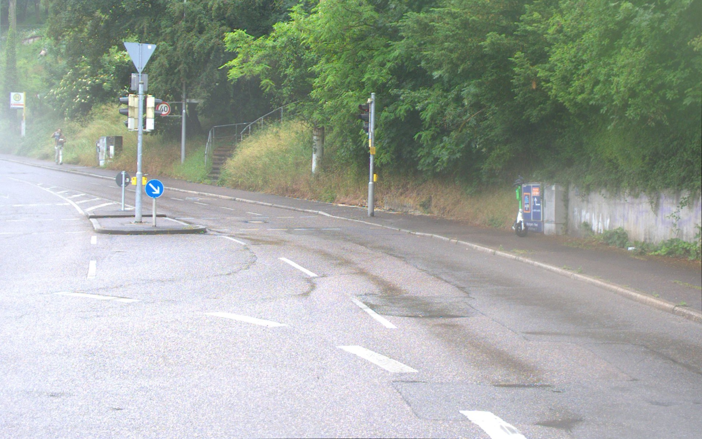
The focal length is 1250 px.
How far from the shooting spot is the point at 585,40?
81.8ft

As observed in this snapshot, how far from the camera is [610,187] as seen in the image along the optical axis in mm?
24864

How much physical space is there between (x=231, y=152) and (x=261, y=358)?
41146 millimetres

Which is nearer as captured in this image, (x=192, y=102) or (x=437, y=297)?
(x=437, y=297)

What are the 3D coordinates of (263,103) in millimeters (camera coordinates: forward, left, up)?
(54484, 3714, 4804)

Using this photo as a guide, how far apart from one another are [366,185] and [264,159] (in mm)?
6777

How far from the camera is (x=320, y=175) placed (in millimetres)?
41591

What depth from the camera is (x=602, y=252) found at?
2258cm

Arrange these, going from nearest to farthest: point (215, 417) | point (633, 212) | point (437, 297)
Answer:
1. point (215, 417)
2. point (437, 297)
3. point (633, 212)

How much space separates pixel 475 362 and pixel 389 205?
86.5ft

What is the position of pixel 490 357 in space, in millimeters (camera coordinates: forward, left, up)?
(11186, -1261, -1264)

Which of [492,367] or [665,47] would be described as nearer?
[492,367]

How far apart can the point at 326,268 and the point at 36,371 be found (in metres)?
10.3

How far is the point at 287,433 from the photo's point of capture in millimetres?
7611

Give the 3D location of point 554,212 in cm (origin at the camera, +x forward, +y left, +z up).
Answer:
(2721, -447, 5)

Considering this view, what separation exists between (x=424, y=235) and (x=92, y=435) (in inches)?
830

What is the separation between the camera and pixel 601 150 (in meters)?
24.6

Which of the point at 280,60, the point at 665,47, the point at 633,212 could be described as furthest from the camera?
the point at 280,60

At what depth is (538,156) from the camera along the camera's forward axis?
3093 cm

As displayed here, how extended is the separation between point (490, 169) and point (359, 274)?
14620 millimetres

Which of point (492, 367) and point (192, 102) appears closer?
point (492, 367)

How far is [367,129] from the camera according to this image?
125 ft

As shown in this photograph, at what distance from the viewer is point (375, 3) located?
115ft
